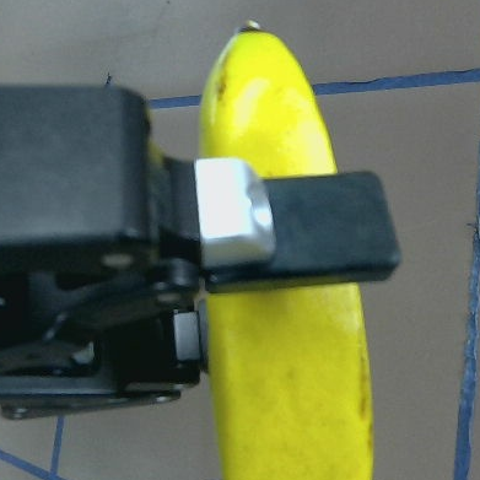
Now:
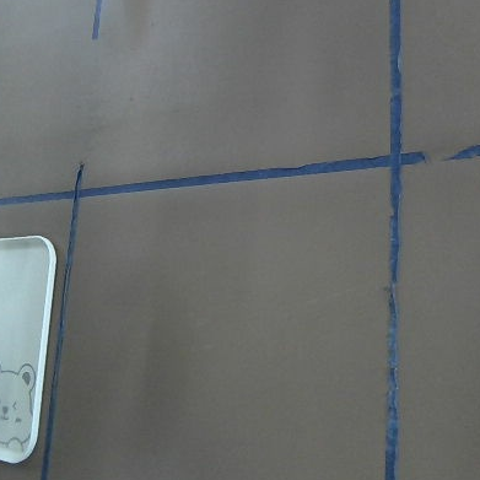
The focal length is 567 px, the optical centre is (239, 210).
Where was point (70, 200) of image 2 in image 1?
hidden
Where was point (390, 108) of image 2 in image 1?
out of view
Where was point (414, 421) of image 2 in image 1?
out of view
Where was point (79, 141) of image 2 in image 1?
[106, 50]
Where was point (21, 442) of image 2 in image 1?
hidden
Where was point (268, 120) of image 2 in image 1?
[332, 27]
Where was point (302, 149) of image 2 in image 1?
[374, 60]
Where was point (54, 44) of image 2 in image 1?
out of view
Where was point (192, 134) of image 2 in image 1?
hidden
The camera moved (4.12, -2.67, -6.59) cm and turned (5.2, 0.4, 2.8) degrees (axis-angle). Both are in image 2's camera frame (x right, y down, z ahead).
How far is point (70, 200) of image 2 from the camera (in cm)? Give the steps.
In image 1: hidden, so can't triangulate
Depth by eye ≈ 70.8 cm
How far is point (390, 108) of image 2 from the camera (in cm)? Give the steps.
In image 1: out of view, so can't triangulate
Depth by eye ≈ 49.6 cm
